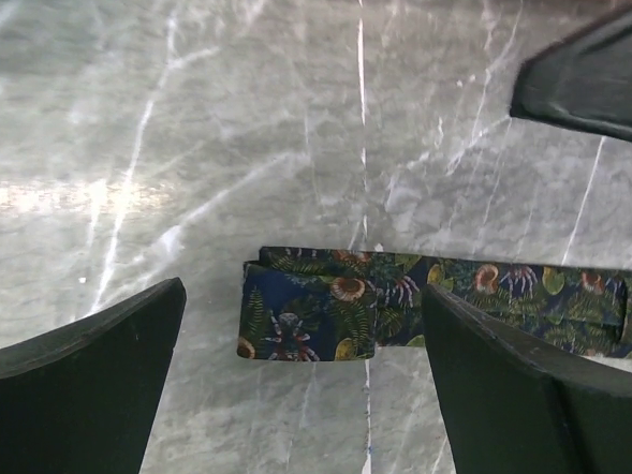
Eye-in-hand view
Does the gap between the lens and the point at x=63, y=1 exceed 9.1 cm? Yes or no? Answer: yes
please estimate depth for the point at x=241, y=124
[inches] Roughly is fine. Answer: 9 in
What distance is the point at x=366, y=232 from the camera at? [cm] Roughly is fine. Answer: 26 cm
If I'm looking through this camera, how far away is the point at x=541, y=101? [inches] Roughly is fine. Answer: 4 in
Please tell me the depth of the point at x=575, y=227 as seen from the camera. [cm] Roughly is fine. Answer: 30 cm
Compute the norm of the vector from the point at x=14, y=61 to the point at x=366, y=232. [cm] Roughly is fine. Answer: 20 cm
